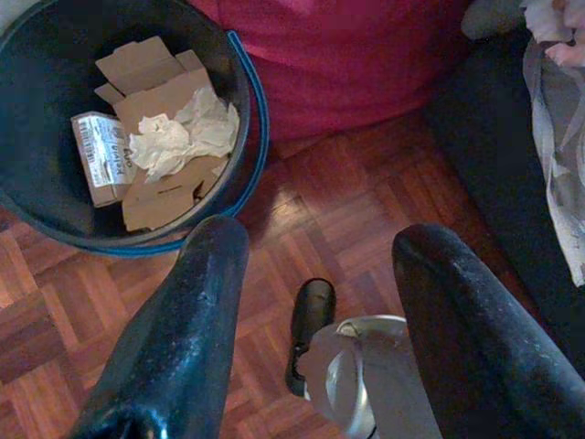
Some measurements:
range to the wood floor at pixel column 366, row 182:
25.9 inches
depth margin the spot at column 248, row 323 over the spot at column 28, row 104:
7.6 inches
farther from lens, the black bin at pixel column 239, row 137 or the spot at column 110, row 49:
the spot at column 110, row 49
camera-to-spot at column 51, row 64 distance:
17.7 inches
the spot at column 375, row 382 z distance from camera:
9.5 inches
the spot at column 479, row 23 depth from viewpoint:
20.1 inches
